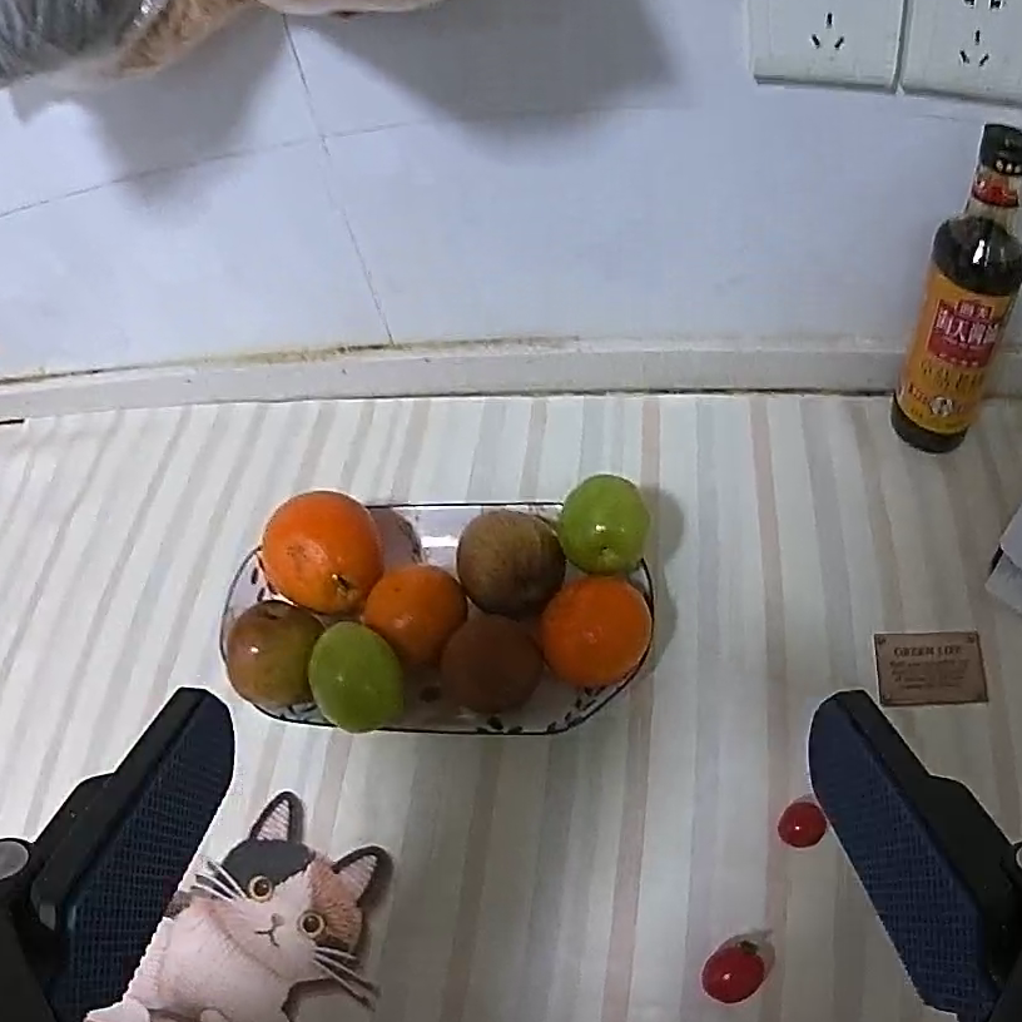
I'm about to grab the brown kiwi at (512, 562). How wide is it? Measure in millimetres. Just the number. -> 62
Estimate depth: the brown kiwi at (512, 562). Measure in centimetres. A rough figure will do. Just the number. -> 44
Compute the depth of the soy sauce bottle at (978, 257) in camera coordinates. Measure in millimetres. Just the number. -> 387
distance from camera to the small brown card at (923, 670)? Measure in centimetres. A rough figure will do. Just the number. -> 42
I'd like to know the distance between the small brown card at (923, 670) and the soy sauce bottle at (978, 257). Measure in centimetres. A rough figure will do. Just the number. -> 25
